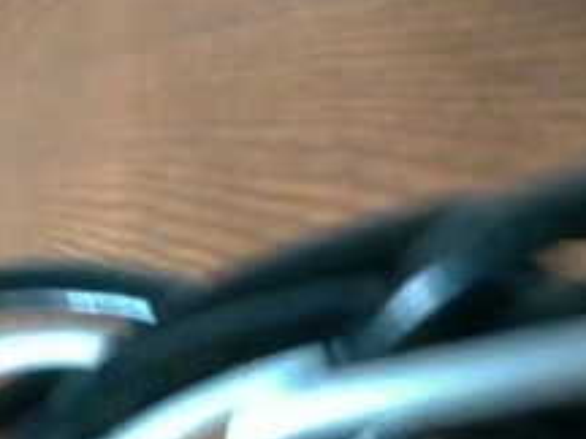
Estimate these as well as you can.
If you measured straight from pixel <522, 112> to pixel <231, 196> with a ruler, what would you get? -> 18.1 centimetres.
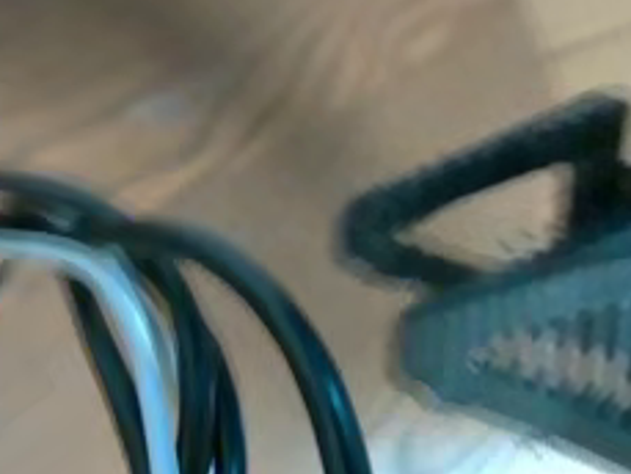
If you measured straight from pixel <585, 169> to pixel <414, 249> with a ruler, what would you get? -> 4.8 centimetres.
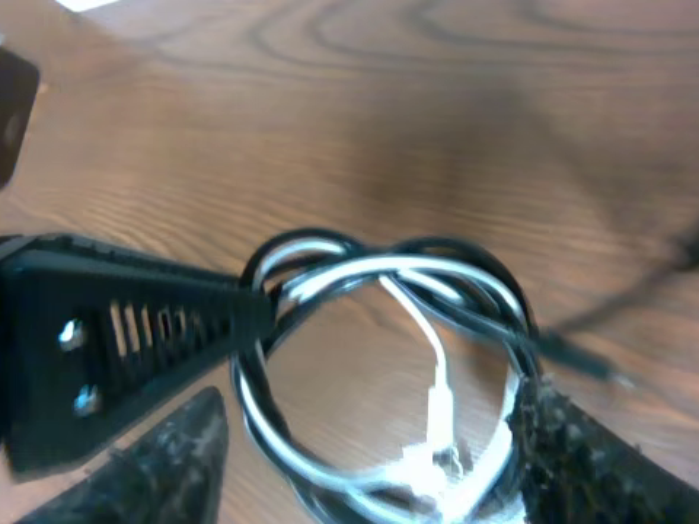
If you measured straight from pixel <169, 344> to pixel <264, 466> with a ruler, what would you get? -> 25.0 centimetres.
